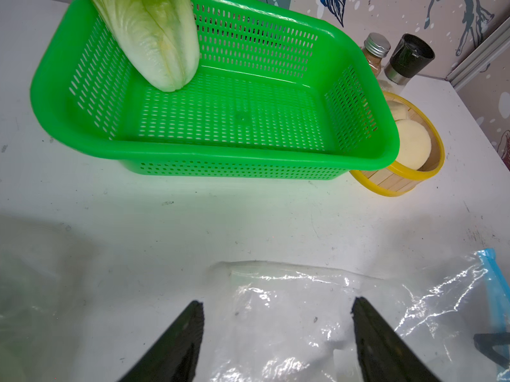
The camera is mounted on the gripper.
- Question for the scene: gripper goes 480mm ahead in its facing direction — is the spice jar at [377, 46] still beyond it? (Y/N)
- N.
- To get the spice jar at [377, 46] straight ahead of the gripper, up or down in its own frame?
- Up.
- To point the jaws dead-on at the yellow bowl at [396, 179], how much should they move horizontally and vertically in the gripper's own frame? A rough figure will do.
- Right: 184mm, down: 50mm.
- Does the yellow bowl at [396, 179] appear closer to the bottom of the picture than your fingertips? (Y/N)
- N.
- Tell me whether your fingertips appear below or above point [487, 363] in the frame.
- Above.
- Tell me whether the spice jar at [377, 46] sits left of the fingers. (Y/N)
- N.
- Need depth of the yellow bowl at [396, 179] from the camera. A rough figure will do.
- 326mm.
